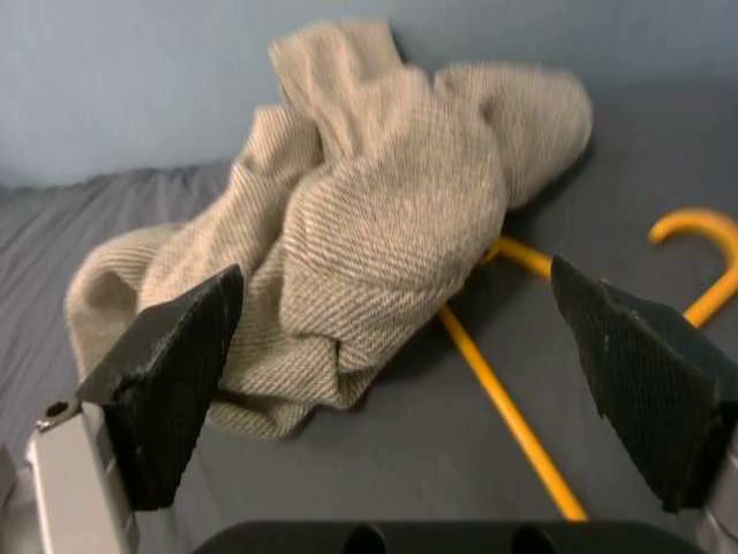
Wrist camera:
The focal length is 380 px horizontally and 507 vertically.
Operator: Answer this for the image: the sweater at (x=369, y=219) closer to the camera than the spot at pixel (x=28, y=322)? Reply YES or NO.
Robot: YES
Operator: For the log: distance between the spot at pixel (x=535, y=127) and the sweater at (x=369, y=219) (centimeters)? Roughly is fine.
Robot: approximately 15 cm
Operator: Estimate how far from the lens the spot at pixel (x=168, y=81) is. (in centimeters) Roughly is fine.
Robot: approximately 64 cm
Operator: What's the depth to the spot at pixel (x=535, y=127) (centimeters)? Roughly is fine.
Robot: approximately 29 cm
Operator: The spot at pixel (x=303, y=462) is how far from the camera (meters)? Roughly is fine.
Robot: approximately 0.33 m
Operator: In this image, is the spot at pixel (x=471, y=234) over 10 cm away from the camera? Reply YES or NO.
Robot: YES
